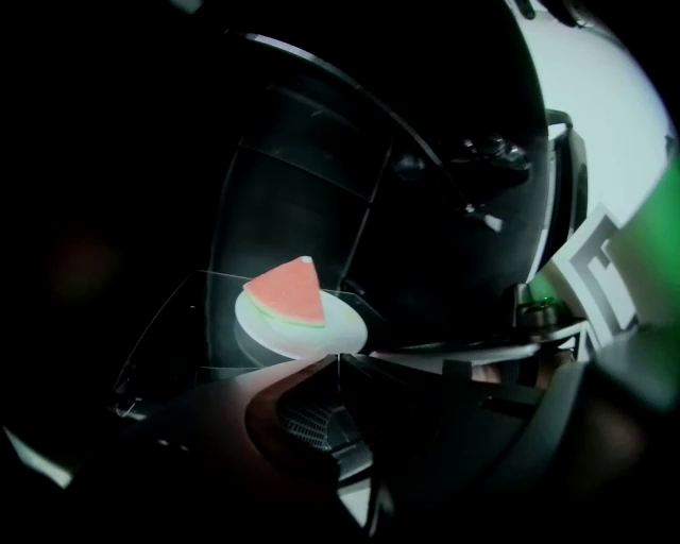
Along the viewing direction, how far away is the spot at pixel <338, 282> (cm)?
40.2
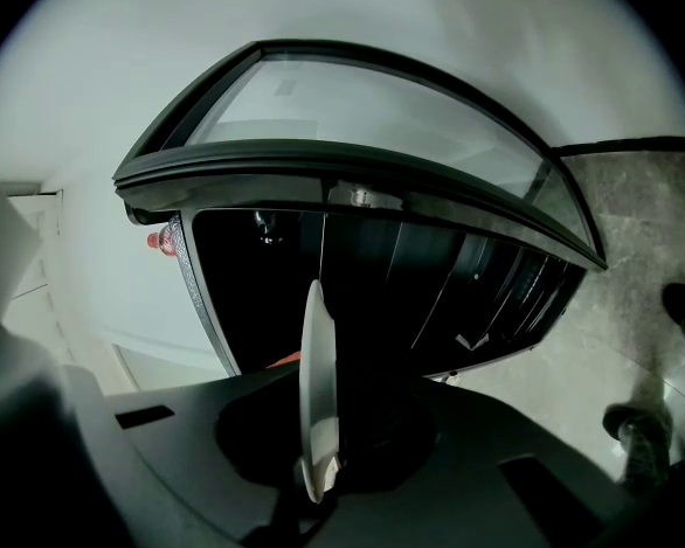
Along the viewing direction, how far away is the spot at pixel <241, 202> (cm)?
12.5
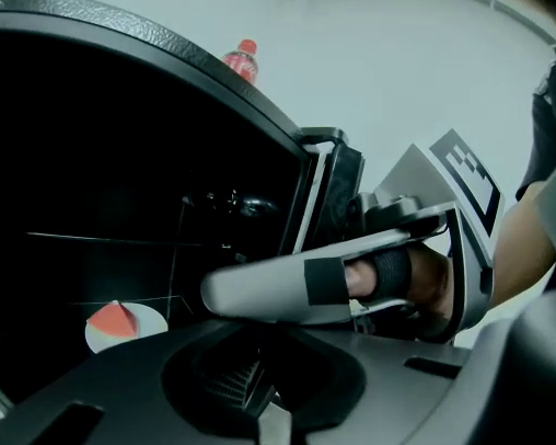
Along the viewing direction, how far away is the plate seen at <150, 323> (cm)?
23.8
